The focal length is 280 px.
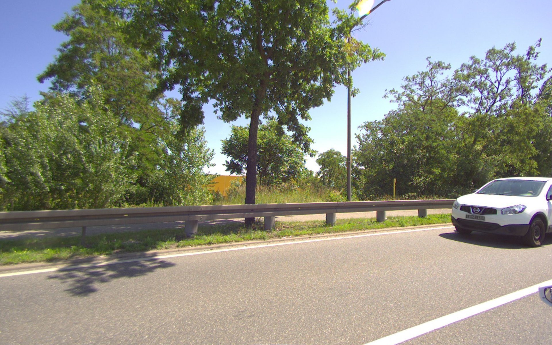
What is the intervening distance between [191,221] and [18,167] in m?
7.31

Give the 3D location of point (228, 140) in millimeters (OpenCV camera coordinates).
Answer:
(-3267, -2207, 18859)

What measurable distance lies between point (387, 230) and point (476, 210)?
222 cm

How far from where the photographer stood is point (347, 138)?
1340cm

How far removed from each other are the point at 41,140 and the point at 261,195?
893cm

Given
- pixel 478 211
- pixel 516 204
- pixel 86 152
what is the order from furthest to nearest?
pixel 86 152 → pixel 478 211 → pixel 516 204

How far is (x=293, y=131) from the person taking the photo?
9.64 metres

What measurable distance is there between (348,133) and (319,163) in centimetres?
2284

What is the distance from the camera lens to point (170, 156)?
1419 centimetres

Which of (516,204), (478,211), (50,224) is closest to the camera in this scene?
(50,224)

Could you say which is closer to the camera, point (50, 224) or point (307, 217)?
point (50, 224)

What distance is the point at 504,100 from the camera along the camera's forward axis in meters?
18.1

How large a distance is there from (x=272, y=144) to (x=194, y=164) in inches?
199

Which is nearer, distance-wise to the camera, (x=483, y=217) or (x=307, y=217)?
(x=483, y=217)

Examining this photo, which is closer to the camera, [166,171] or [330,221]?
[330,221]

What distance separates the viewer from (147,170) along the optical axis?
15.2 meters

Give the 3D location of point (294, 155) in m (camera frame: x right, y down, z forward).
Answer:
(1.05, -1.17, 17.80)

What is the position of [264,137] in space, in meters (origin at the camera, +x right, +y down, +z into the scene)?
(-0.78, -2.10, 16.65)

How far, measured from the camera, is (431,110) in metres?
15.5

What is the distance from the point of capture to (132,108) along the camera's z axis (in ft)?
54.0

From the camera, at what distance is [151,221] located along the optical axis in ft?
18.6

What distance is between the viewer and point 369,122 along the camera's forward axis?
18.9 meters

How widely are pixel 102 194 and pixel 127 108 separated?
675 centimetres
